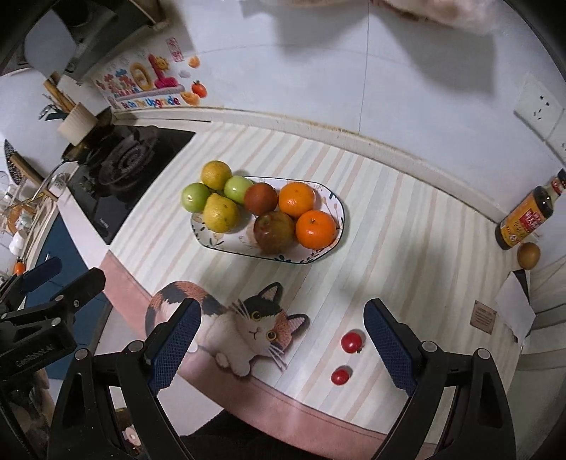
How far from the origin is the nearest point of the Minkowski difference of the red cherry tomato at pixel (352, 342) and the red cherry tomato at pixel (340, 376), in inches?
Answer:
1.0 inches
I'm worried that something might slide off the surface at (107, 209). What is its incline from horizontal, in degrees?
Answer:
0°
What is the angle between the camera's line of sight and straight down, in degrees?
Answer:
28°
